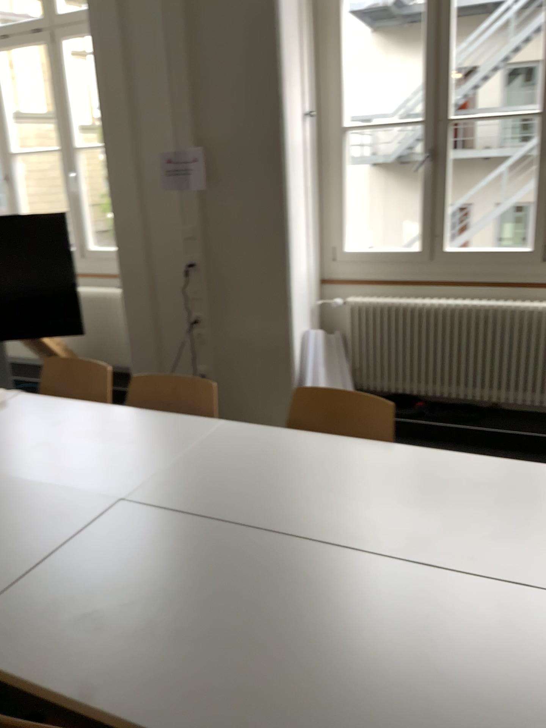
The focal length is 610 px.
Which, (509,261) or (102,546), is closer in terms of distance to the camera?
(102,546)

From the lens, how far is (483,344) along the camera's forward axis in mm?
3609

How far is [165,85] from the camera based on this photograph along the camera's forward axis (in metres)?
3.41

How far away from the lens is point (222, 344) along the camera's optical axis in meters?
3.81

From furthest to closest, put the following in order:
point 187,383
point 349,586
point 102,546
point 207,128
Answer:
point 207,128
point 187,383
point 102,546
point 349,586

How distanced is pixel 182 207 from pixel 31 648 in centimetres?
281

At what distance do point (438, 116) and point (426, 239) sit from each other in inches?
27.3

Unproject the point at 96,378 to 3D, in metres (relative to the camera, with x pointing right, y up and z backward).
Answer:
(-0.78, -0.10, -2.71)

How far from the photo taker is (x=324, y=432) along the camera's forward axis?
2.26 meters

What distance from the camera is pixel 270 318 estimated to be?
364 centimetres

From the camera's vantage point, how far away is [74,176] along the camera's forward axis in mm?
4477

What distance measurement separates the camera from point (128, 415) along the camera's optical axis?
235cm

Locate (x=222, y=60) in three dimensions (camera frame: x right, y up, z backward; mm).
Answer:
(-269, 1597, -3299)

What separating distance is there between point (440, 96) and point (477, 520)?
2.69 meters

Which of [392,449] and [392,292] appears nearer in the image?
[392,449]

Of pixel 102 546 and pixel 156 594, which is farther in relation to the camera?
pixel 102 546

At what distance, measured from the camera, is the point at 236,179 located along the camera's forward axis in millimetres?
3457

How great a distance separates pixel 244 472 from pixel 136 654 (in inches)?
29.3

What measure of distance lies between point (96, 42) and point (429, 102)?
76.5 inches

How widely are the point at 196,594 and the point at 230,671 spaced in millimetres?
232

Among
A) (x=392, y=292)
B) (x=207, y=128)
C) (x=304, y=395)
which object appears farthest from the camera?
(x=392, y=292)

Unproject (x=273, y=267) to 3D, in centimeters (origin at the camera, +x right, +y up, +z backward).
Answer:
(1, 51, -355)

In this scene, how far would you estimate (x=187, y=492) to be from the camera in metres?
1.75
